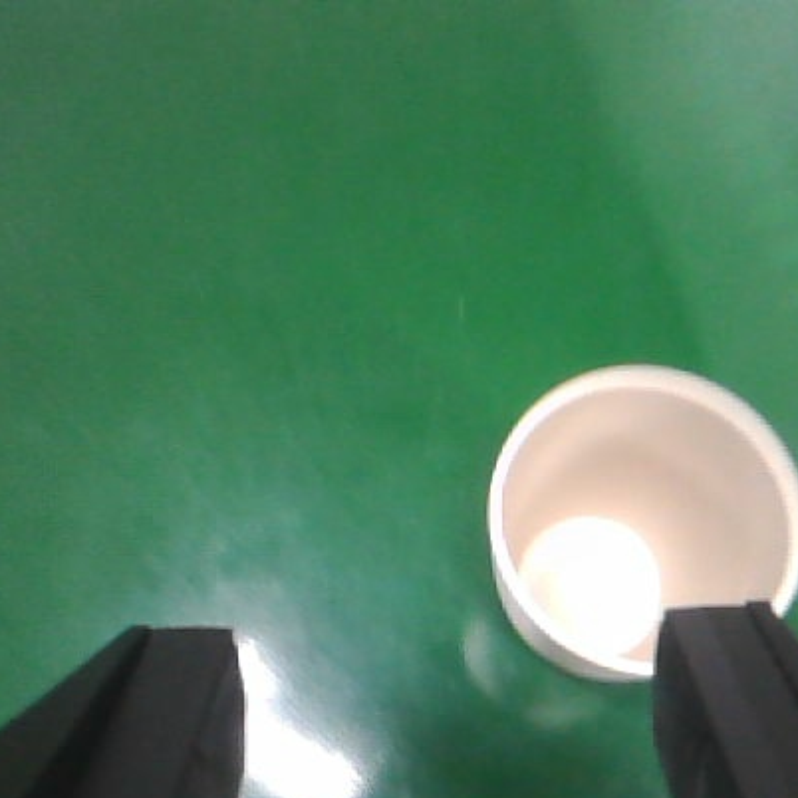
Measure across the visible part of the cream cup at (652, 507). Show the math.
Actual size ≈ 8.4 cm
Edges: (496, 586), (780, 444)
Apparent size = √((780 − 496)² + (586 − 444)²) = 318 px
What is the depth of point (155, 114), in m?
0.425
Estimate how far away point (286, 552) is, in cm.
35.5
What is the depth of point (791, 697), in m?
0.094
